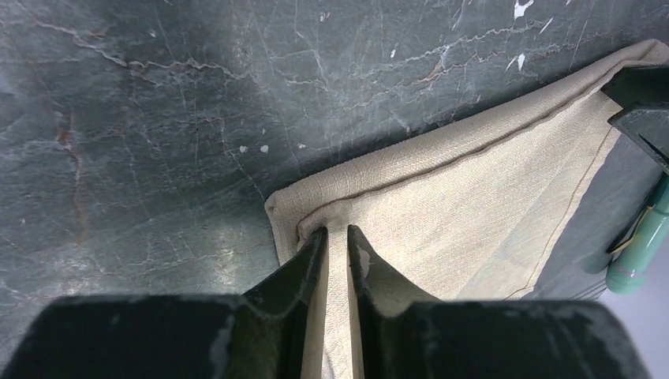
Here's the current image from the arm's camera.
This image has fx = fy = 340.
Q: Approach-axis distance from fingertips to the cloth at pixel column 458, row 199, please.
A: about 3.3 centimetres
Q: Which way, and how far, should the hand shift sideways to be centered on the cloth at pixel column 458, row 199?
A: right by 6.6 centimetres
